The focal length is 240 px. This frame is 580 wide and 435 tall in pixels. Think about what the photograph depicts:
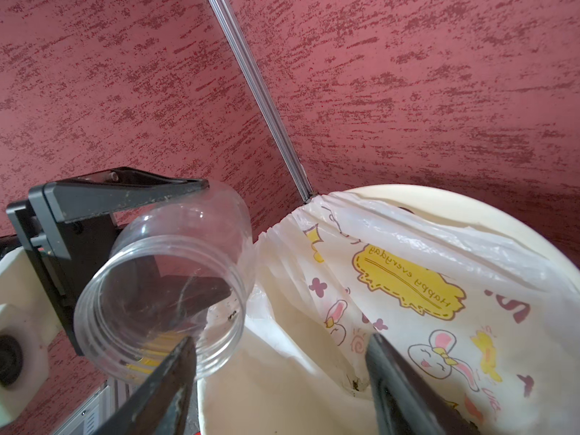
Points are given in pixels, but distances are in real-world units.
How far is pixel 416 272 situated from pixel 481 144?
0.27 meters

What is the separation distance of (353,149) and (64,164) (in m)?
0.65

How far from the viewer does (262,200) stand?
811 mm

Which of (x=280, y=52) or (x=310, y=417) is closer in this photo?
(x=310, y=417)

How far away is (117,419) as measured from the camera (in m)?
0.06

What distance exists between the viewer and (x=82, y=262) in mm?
141

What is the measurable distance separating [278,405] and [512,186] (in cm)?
45.0

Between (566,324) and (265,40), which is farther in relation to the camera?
(265,40)

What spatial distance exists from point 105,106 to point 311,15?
465 mm

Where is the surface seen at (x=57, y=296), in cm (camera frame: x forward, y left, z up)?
(14.1, 14.0, -4.5)

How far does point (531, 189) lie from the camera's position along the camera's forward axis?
15.05 inches

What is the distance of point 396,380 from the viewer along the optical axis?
73 millimetres

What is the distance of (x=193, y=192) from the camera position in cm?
15.0

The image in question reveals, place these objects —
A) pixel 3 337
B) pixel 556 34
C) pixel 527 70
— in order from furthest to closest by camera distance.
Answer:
1. pixel 527 70
2. pixel 556 34
3. pixel 3 337

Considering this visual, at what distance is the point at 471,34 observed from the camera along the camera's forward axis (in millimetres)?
312

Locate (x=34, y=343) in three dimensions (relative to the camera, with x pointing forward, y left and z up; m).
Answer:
(0.100, 0.110, -0.050)

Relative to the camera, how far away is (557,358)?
0.15 meters

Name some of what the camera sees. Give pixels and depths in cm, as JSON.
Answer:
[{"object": "printed white bag", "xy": [405, 287], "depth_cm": 26.5}]
